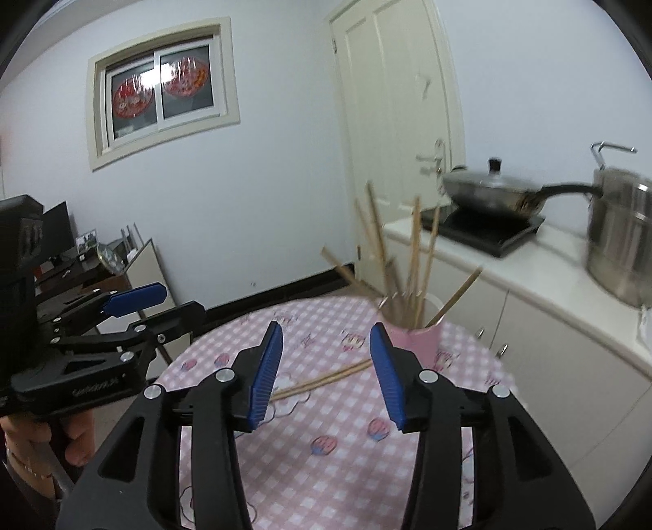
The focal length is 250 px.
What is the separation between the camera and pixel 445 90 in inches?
29.61

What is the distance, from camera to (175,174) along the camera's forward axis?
4.118ft

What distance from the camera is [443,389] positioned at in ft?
0.228

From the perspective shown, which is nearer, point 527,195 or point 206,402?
point 206,402

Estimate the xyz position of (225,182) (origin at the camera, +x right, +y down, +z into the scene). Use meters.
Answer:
(-0.615, -0.510, 1.408)

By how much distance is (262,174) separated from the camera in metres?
1.485

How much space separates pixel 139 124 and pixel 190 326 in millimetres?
1757

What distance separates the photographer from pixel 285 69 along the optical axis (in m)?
1.269

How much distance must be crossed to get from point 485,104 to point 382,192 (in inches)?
32.74

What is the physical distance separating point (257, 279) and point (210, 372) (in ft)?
4.592

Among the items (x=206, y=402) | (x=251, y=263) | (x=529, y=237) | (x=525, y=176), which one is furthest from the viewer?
(x=251, y=263)

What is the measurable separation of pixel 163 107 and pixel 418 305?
1779 mm

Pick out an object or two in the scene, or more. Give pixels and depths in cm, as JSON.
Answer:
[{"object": "black cooktop", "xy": [499, 234], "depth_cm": 45.5}, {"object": "white counter", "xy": [530, 277], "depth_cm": 35.8}, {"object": "round table", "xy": [228, 338], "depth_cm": 43.2}, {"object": "pink cup", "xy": [420, 340], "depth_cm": 25.0}]

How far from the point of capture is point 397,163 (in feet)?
3.965

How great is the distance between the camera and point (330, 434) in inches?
9.79

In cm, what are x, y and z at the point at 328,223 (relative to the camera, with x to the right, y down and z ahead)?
(2.6, -30.6, 179.9)

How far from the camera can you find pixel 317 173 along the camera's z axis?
5.337 ft

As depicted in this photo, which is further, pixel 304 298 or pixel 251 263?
pixel 304 298
